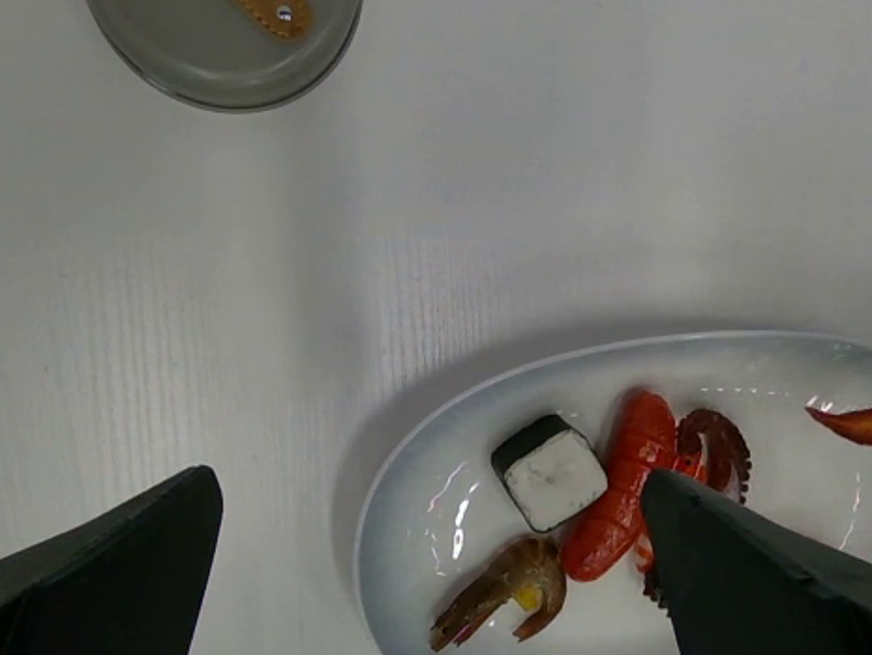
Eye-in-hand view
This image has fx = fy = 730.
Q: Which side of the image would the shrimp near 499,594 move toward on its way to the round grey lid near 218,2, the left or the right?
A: left
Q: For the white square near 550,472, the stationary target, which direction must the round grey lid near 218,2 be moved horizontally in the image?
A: right
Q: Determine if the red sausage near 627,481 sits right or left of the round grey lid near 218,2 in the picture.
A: right
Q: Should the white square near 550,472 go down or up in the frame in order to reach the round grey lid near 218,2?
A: up
